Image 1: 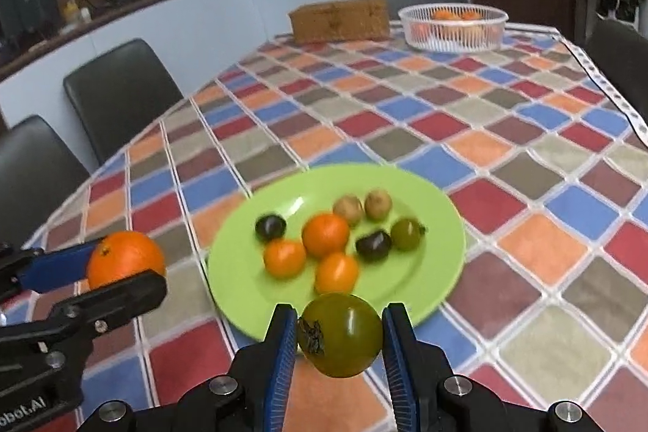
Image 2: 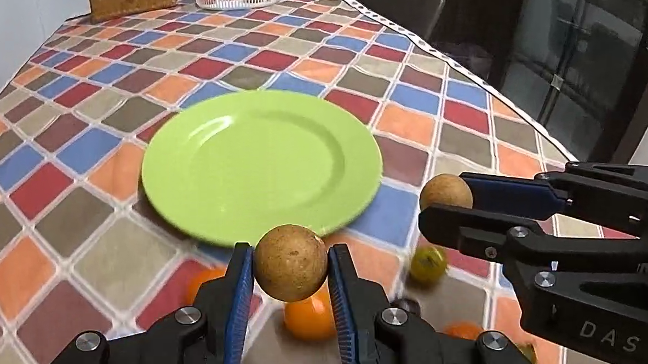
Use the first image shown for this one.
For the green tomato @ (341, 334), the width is three centimetres.
